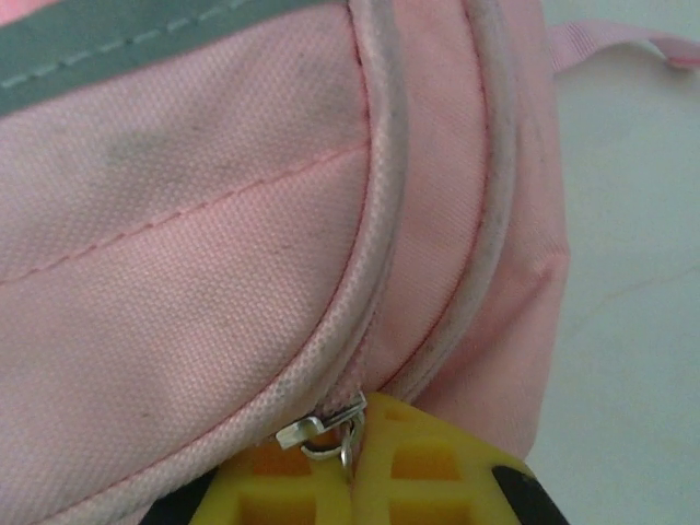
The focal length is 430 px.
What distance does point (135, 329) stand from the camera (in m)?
0.054

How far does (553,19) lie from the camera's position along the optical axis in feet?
0.641

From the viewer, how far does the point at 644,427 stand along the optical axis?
7.74 inches

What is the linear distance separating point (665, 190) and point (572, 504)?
5.95 inches

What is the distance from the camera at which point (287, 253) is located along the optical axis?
54 millimetres

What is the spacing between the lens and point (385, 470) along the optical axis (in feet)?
0.205

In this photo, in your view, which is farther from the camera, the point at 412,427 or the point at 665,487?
the point at 665,487

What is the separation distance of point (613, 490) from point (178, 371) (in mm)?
219

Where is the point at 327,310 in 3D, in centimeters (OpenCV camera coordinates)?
(-0.3, 0.6, 5.6)

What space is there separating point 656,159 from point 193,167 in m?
0.223

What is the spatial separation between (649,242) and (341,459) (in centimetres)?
19.9

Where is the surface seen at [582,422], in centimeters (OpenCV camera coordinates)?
(10.6, 7.3, 19.3)

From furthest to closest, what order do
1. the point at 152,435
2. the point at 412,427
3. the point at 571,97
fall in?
1. the point at 571,97
2. the point at 412,427
3. the point at 152,435

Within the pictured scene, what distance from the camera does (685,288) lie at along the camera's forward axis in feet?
0.658

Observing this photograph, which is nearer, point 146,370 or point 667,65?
point 146,370

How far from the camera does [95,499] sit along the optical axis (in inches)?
2.11

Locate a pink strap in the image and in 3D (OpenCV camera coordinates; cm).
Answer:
[585, 38], at (10.7, -10.1, 19.1)

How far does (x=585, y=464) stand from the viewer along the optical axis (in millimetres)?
193

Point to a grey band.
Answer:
(109,59)
